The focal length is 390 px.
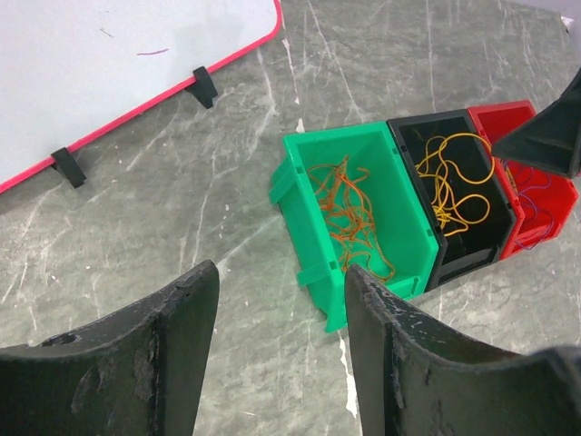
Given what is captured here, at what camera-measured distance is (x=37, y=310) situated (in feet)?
1.04

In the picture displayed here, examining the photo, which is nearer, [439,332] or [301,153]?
[439,332]

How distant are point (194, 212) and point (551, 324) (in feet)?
1.54

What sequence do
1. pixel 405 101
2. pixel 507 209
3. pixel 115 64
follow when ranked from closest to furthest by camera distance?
pixel 115 64 < pixel 507 209 < pixel 405 101

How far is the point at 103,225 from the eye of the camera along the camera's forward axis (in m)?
0.36

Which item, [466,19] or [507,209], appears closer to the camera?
[507,209]

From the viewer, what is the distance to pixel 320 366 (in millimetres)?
381

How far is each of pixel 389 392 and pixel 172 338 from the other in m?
0.05

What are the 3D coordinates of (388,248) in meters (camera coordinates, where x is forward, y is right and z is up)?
(0.432, 0.108, -0.034)

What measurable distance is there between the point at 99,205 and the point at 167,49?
15.8cm

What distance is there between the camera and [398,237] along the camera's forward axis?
0.41m

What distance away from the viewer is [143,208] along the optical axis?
37.2 centimetres

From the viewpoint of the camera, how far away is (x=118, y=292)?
0.34 m

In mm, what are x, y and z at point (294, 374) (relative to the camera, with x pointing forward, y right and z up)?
(371, 4, -149)

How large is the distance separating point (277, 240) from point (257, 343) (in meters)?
0.10

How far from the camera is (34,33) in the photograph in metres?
0.30

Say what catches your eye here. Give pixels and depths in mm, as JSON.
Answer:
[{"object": "green bin", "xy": [339, 137], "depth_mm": 375}]

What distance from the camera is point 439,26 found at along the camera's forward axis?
2.009ft
